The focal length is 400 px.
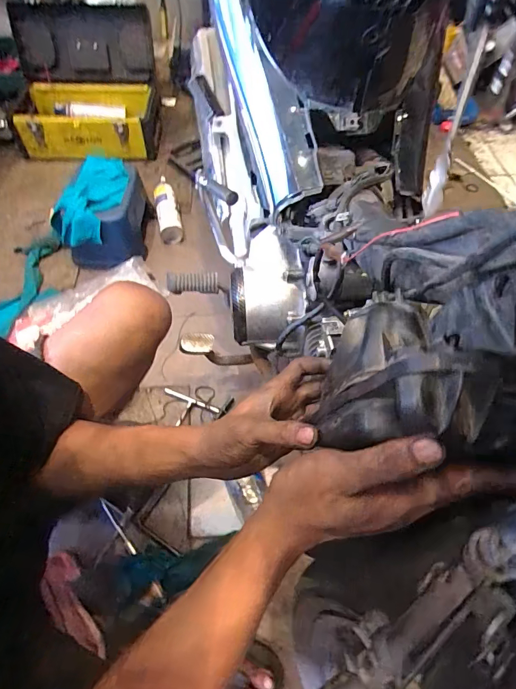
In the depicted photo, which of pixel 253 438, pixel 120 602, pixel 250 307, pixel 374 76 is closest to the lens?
pixel 253 438

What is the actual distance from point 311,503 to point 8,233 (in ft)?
4.539

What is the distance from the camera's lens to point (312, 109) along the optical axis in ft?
1.738

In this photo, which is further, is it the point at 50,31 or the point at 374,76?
the point at 50,31

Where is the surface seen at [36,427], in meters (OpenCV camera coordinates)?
(-0.240, 0.090, 0.433)

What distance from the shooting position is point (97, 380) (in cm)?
51.4

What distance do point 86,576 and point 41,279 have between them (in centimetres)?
79.5

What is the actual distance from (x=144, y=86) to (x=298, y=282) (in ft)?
4.505

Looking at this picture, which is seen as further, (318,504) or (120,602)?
(120,602)

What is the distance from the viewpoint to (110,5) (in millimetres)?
1497

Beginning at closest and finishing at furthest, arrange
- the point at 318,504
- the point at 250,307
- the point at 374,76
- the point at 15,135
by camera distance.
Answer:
the point at 318,504 → the point at 374,76 → the point at 250,307 → the point at 15,135

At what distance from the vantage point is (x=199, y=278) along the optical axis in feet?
2.327

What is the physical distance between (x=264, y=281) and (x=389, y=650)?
48.8 centimetres

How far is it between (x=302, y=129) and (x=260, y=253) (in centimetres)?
18.6

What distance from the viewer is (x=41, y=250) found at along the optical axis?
3.884 feet

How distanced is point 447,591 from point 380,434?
82 mm

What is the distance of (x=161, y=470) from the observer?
0.387m

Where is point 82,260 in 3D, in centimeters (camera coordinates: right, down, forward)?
(-52.0, -24.8, 118.6)

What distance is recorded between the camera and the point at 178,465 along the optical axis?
0.380 meters

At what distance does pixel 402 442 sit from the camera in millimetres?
225

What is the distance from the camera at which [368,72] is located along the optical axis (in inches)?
18.86

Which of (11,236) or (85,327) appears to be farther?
(11,236)

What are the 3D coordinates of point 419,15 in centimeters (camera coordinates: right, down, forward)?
(16.8, -34.3, 41.7)
